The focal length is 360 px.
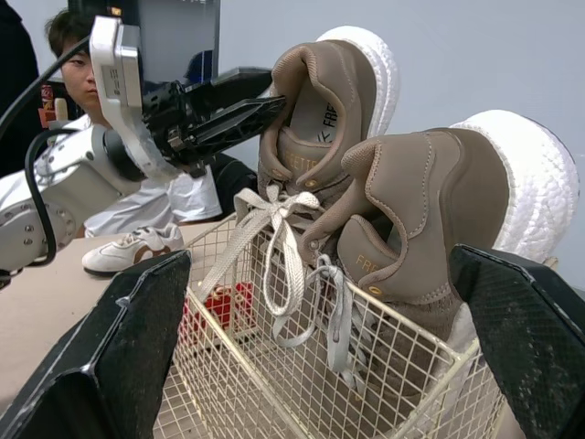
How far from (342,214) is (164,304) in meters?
0.159

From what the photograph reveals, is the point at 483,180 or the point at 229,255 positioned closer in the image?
the point at 483,180

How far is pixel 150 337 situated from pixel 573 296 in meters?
0.083

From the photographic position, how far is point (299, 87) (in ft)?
0.804

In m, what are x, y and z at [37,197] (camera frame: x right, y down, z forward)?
(-0.174, -0.020, 0.243)

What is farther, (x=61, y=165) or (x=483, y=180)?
(x=61, y=165)

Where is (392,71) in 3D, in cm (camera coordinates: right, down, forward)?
(6.9, -10.3, 23.7)

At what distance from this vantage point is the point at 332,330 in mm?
220

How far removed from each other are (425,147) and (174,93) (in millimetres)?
171

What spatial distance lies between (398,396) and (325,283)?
77mm

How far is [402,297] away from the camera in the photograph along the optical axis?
0.191m

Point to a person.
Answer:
(74, 64)

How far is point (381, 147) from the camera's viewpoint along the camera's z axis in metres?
0.176

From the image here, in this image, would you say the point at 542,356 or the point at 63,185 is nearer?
the point at 542,356

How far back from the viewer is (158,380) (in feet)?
0.253

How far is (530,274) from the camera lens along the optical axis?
72mm

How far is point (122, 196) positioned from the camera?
28.2 cm

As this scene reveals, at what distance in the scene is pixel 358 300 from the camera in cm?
21.7
